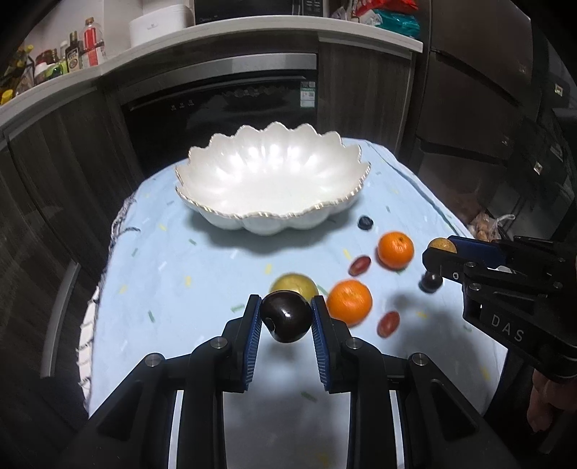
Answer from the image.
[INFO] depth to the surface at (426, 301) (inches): 8.3
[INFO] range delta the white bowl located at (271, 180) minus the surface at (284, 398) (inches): 8.2
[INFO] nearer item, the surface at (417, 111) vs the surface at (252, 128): surface at (252, 128)
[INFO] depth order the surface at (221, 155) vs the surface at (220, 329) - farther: surface at (221, 155)
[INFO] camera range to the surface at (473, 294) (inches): 3.0
